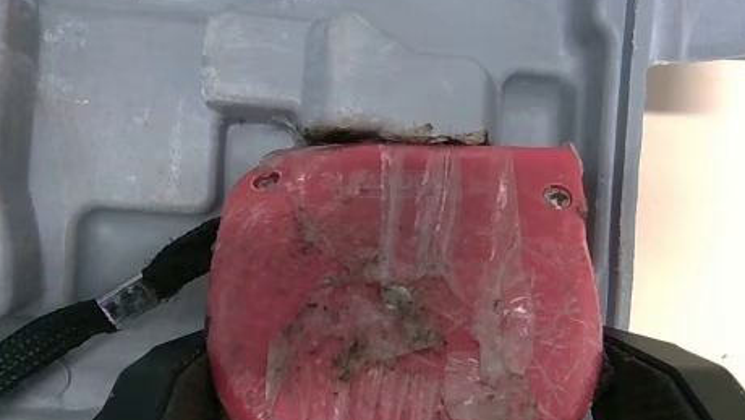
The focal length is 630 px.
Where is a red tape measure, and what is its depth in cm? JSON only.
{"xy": [399, 336], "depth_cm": 8.5}
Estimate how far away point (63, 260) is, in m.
0.10
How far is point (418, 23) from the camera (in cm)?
10.7
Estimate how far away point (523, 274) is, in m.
0.09
